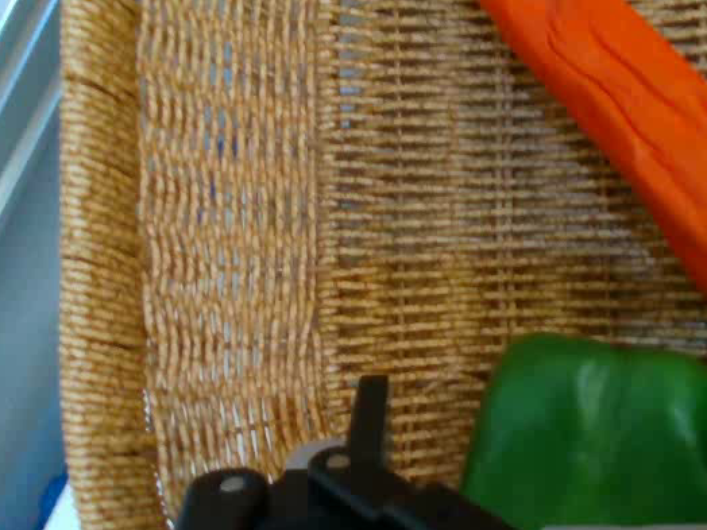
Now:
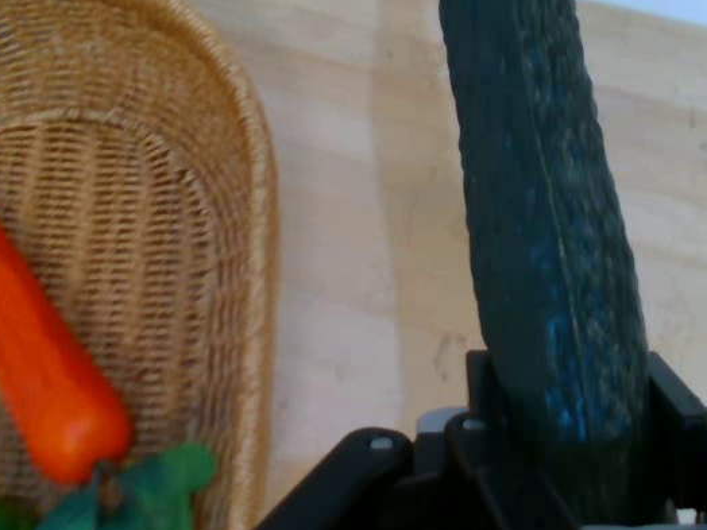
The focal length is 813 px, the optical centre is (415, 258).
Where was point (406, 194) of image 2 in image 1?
out of view
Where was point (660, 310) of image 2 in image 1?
out of view
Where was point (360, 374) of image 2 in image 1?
out of view
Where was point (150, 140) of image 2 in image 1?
out of view
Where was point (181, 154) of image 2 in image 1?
out of view
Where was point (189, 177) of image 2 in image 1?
out of view
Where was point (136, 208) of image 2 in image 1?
out of view
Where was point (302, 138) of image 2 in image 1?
out of view
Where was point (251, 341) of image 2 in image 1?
out of view
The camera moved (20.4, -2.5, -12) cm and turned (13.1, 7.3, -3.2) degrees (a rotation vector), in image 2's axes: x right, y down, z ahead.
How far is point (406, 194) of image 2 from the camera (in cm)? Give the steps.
In image 1: out of view, so can't triangulate
Estimated depth ≈ 39.6 cm
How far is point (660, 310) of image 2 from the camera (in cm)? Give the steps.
In image 1: out of view, so can't triangulate
Estimated depth ≈ 36.1 cm
